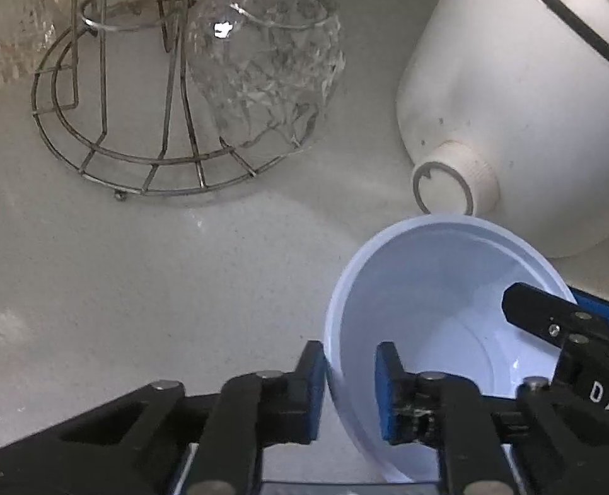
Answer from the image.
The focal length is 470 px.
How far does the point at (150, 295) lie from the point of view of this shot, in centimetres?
Approx. 19.8 cm.
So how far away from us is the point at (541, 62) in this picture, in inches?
Approx. 6.1 in.
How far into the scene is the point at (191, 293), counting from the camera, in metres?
Approx. 0.202 m.
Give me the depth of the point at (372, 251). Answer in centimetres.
Approx. 17.4 cm.
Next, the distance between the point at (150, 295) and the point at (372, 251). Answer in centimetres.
Approx. 9.7 cm.
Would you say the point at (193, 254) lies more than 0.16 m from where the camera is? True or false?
True.
